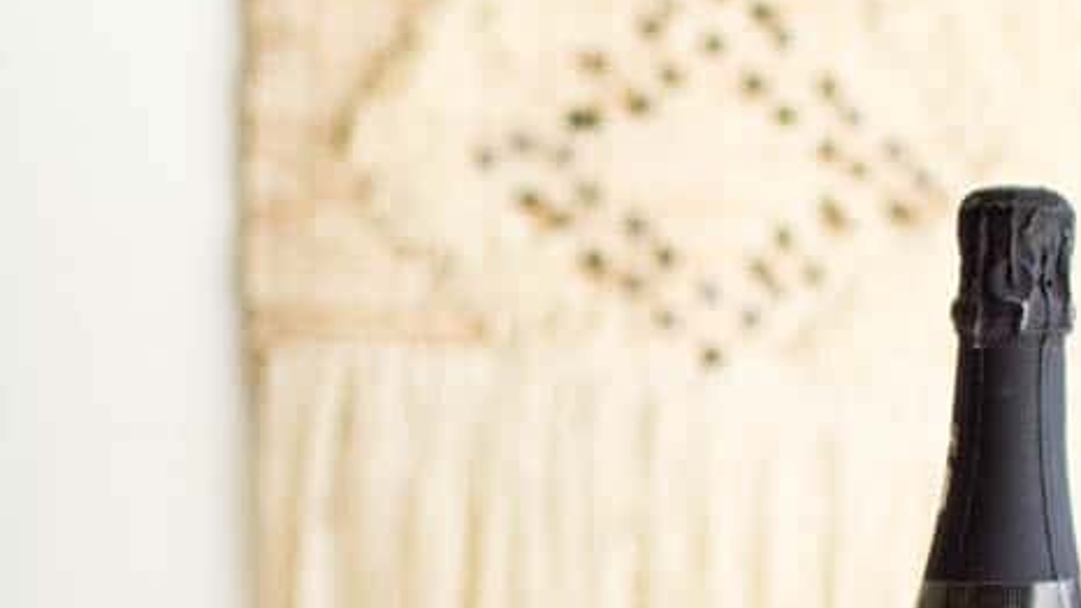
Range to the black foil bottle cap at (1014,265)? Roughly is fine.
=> 79 cm
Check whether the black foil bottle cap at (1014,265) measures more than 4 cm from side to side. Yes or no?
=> no
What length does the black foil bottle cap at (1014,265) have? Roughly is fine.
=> 4 cm
